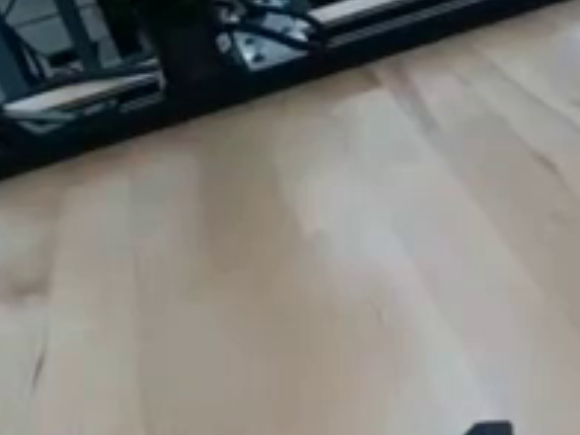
What depth does the camera see point x=332, y=398 at in cm?
Approx. 41.3 cm

Estimate how far point x=321, y=412 lies from point x=116, y=155 in the physical scene. Give it in cm.
Approx. 40.3 cm

Not the pixel distance, the real one: how far is point x=400, y=170 from point x=566, y=335 in cm?
Approx. 21.5 cm

Tell me which of point x=400, y=170 and point x=566, y=335 sits nearer to the lens.
Point x=566, y=335

How far is point x=116, y=155 from where the picture was taken in cm?
Approx. 76.6 cm

